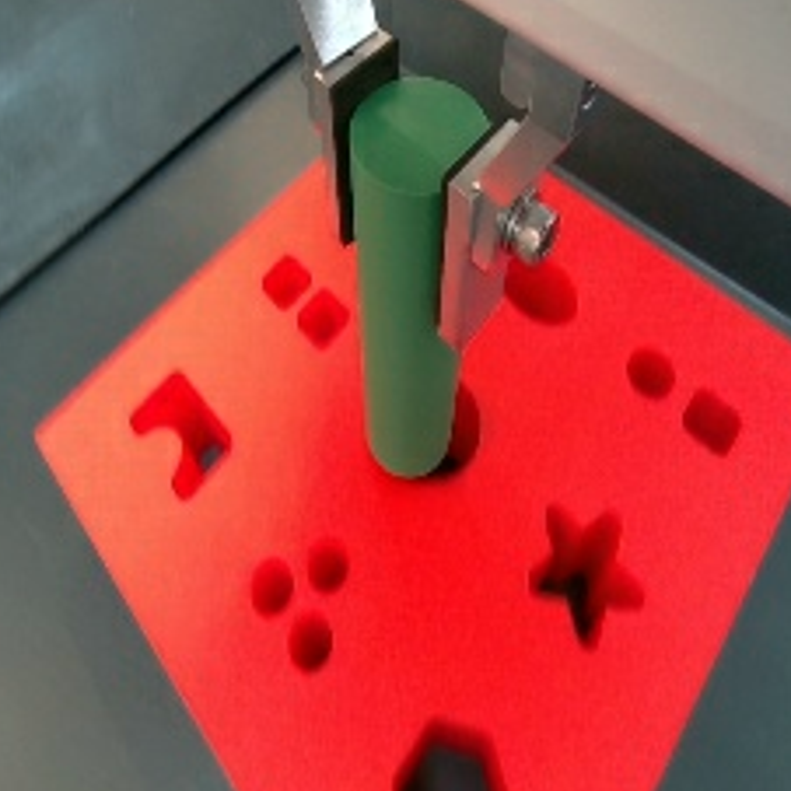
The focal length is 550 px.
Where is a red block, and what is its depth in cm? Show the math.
Pixel: (554, 607)
Edges: (151, 318), (696, 700)
Span in the image = sqrt((696 - 151)^2 + (700 - 318)^2) = 666 px
True span ≈ 23.2 cm
Distance from the camera = focal length * true span / span in the image = 550 * 23.2 / 666 = 19.2 cm
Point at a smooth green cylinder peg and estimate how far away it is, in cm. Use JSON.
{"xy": [407, 138], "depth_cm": 12.1}
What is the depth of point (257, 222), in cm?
26.4
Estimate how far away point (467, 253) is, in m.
0.115
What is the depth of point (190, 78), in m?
0.364
